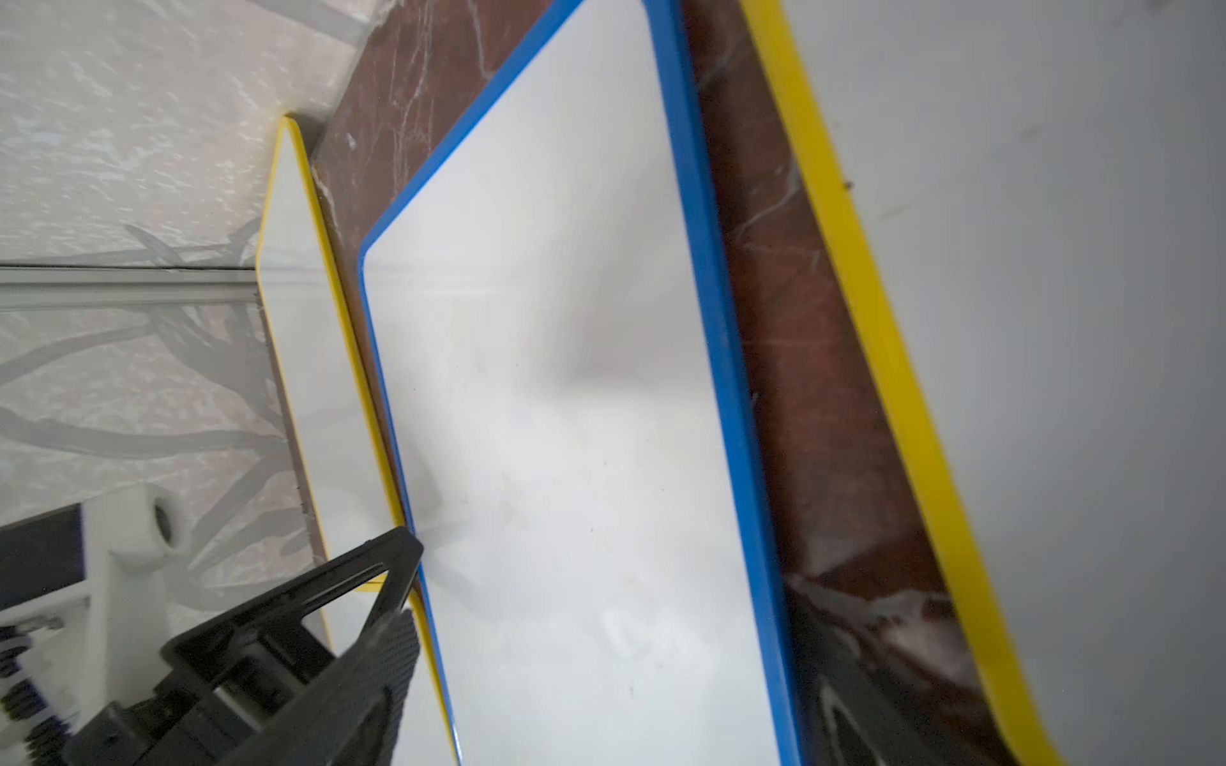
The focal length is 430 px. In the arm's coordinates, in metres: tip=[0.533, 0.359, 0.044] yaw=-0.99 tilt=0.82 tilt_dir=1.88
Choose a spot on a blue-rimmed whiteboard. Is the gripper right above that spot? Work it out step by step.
Blue-rimmed whiteboard: pixel (546, 293)
Where the gripper would land: (681, 567)
Gap right in the picture ≈ -0.055 m
Gap up in the picture ≈ 0.065 m
Picture right, in the arm's axes = (cos(yaw), sin(yaw)) = (cos(-0.99), sin(-0.99)) = (0.549, -0.836)
Picture up, in the arm's axes = (-sin(yaw), cos(yaw)) = (0.836, 0.549)
Move = gap right × picture right + gap up × picture up = -0.055 × (0.549, -0.836) + 0.065 × (0.836, 0.549) = (0.024, 0.082) m
Goal = tip + move = (0.533, 0.359) + (0.024, 0.082) = (0.557, 0.441) m
Distance to move = √(0.024² + 0.082²) = 0.085 m
Lined up (within 0.02 m)? 0.085 ≥ 0.02, so no
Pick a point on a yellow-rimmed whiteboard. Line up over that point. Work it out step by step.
Yellow-rimmed whiteboard: pixel (1011, 155)
Where the gripper would land: (681, 567)
Gap right in the picture ≈ 0.047 m
Gap up in the picture ≈ 0.089 m
Picture right, in the arm's axes = (cos(yaw), sin(yaw)) = (cos(-0.99), sin(-0.99)) = (0.549, -0.836)
Picture up, in the arm's axes = (-sin(yaw), cos(yaw)) = (0.836, 0.549)
Move = gap right × picture right + gap up × picture up = 0.047 × (0.549, -0.836) + 0.089 × (0.836, 0.549) = (0.100, 0.010) m
Goal = tip + move = (0.533, 0.359) + (0.100, 0.010) = (0.633, 0.369) m
Distance to move = √(0.100² + 0.010²) = 0.100 m
Lined up before the move (within 0.02 m)? 0.100 ≥ 0.02, so no
